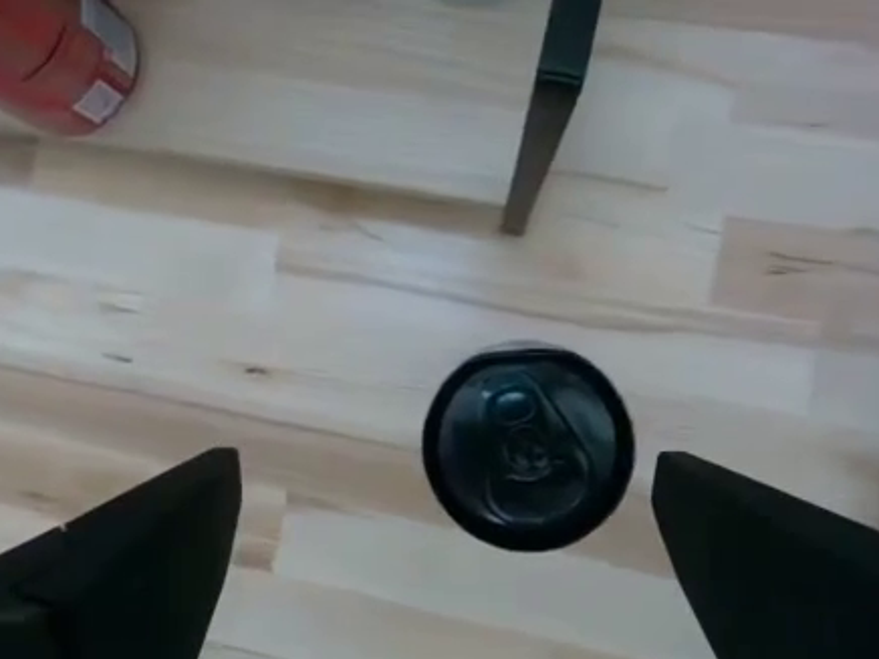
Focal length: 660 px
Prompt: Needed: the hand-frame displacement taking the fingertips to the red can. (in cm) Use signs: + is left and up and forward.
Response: [14.3, 8.0, 17.4]

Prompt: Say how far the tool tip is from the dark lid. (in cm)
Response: 6.3

